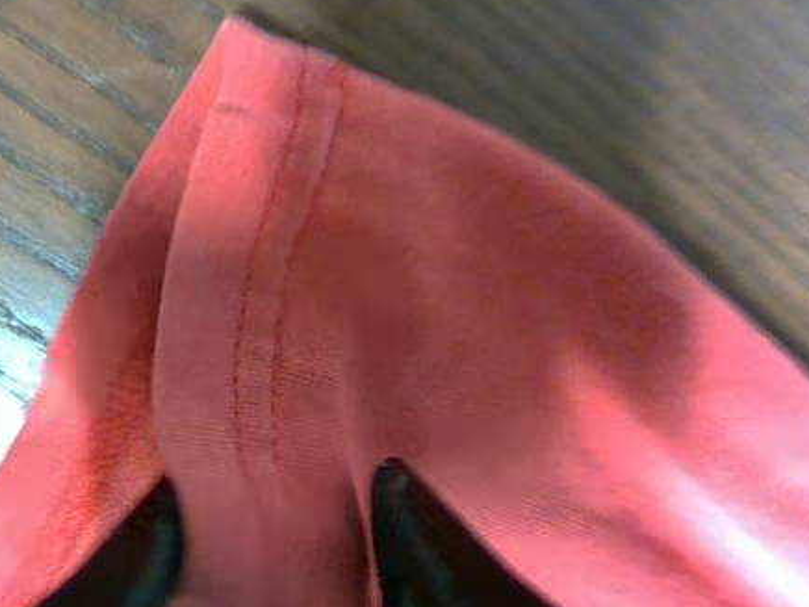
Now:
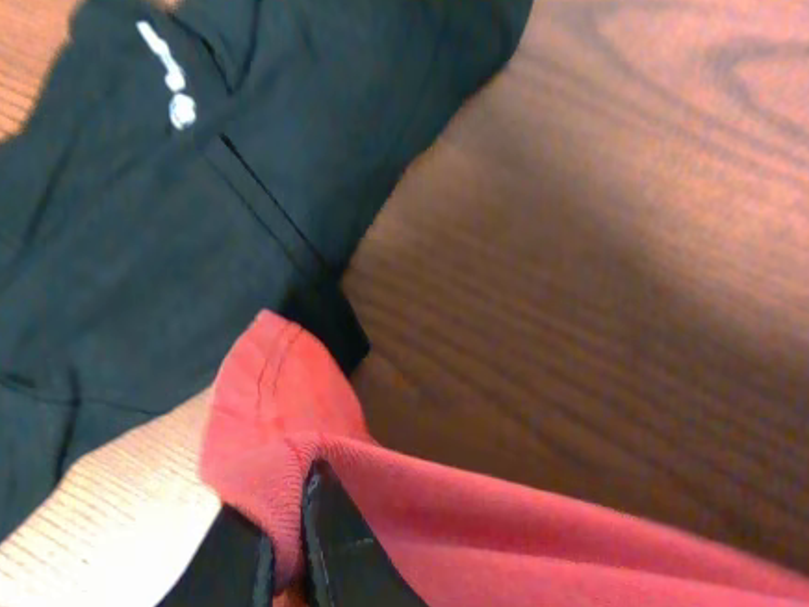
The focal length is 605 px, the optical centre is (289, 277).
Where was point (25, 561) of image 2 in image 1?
out of view
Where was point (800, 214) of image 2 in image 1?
out of view
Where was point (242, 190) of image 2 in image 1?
out of view
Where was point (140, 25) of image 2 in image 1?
out of view
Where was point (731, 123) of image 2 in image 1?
out of view
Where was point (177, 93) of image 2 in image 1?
out of view
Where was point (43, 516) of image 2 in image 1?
out of view
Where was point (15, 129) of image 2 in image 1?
out of view
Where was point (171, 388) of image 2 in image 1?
out of view
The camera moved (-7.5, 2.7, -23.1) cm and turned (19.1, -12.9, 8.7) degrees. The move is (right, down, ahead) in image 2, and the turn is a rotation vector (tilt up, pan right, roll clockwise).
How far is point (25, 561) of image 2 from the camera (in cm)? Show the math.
In image 1: out of view, so can't triangulate
Depth by eye ≈ 31.6 cm
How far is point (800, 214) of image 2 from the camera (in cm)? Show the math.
In image 1: out of view, so can't triangulate
Depth by eye ≈ 32.8 cm
